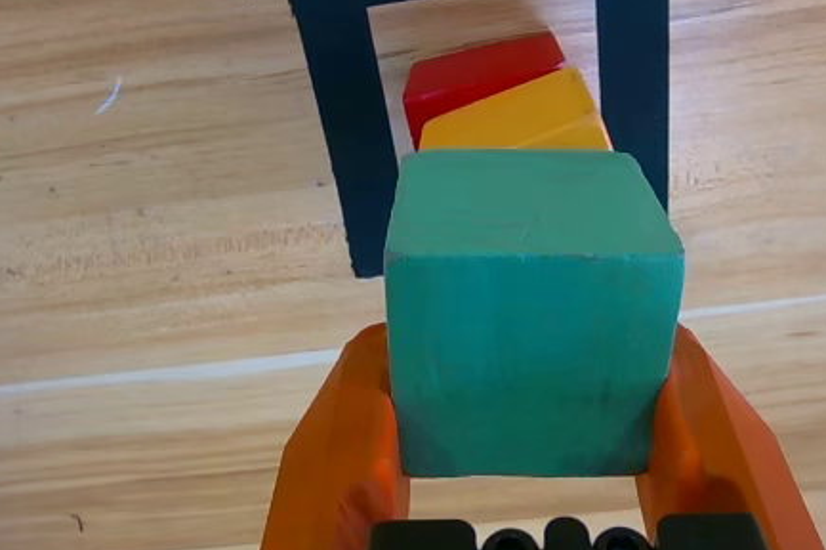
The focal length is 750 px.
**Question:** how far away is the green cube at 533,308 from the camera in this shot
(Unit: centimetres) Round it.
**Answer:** Depth: 10 centimetres.

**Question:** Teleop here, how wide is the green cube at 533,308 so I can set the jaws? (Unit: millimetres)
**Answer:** roughly 39 millimetres

